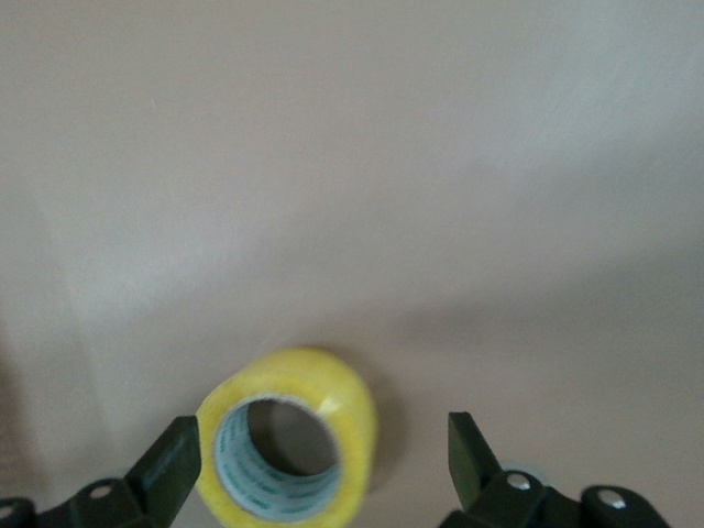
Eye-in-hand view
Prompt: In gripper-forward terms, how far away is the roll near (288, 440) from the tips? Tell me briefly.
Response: The roll near (288, 440) is 4.8 inches ahead.

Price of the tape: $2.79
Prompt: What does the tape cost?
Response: $2.79

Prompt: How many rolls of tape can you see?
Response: Just one

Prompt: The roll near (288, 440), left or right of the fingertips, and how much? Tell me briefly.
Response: 1.3 inches to the left, more or less.

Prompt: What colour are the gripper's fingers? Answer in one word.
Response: Black

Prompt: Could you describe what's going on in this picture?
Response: A yellow roll of tape with a printed cardboard core sits on a plain, pale surface near the bottom of the view. Two dark gripper fingers reach in from the lower edge, one on either side of the gap, with the left one right beside the tape. The rest of the surface is empty apart from soft shadows and patches of light.

